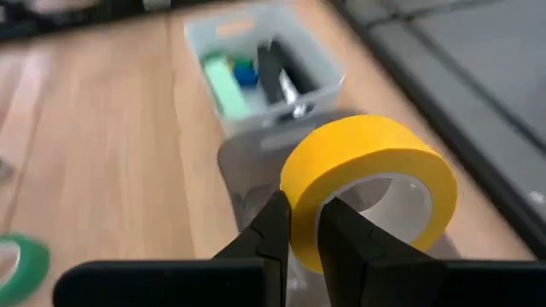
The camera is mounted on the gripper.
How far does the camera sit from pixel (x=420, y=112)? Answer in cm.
34.8 cm
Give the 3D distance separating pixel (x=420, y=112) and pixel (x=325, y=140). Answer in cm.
30.7 cm
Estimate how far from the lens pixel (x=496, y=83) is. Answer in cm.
148.3 cm
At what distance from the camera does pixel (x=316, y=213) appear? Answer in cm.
9.2 cm
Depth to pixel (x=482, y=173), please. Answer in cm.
28.3 cm
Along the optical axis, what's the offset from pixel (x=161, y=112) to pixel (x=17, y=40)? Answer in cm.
11.5 cm
